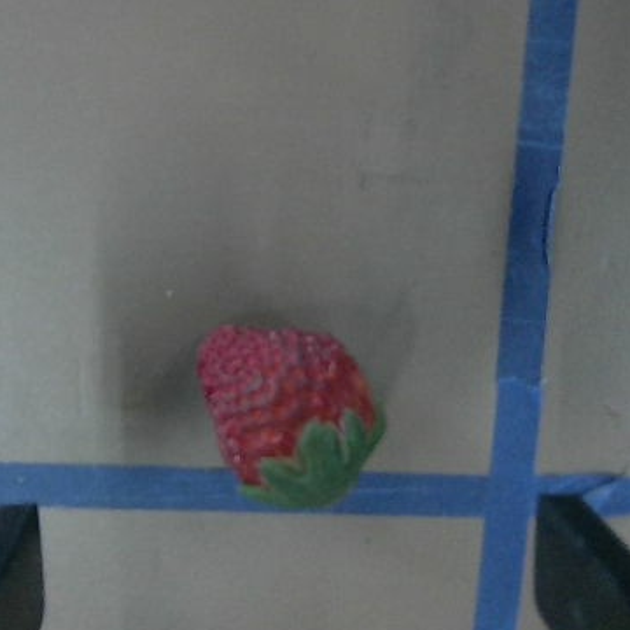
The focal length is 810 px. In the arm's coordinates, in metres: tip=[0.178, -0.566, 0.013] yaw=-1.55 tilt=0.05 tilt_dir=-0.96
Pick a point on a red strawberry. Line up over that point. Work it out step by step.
Red strawberry: pixel (294, 413)
Going straight down, the gripper lands at: (274, 485)
Error right in the image ≈ 0.002 m
Error up in the image ≈ 0.025 m
Image right, in the arm's axes = (cos(yaw), sin(yaw)) = (cos(-1.55), sin(-1.55)) = (0.021, -1.000)
Image up, in the arm's axes = (-sin(yaw), cos(yaw)) = (1.000, 0.021)
Move = error right · image right + error up · image up = 0.002 · (0.021, -1.000) + 0.025 · (1.000, 0.021) = (0.025, -0.001) m
New position = tip + move = (0.178, -0.566) + (0.025, -0.001) = (0.203, -0.567) m
Distance to move = √(0.025² + (-0.001)²) = 0.025 m
Lined up already (within 0.02 m)? 0.025 ≥ 0.02, so no
